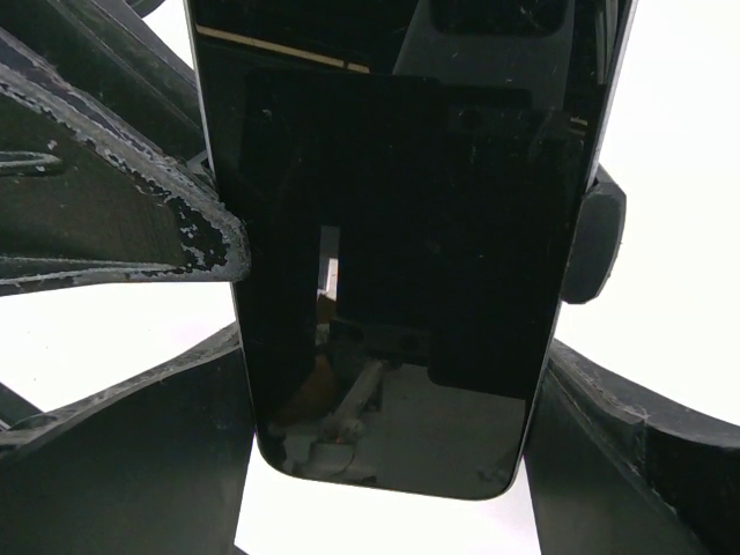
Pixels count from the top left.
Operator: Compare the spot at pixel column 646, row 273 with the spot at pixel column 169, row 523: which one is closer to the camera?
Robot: spot at pixel column 169, row 523
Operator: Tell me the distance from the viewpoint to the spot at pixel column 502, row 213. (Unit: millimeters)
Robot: 91
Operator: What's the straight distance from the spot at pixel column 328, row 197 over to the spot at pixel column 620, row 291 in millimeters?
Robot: 250
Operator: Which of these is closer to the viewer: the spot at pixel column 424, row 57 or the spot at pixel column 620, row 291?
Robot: spot at pixel column 424, row 57
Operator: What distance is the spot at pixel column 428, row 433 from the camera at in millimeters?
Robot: 121
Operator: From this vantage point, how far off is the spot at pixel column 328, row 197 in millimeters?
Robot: 95
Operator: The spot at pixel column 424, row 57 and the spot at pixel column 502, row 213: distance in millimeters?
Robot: 31
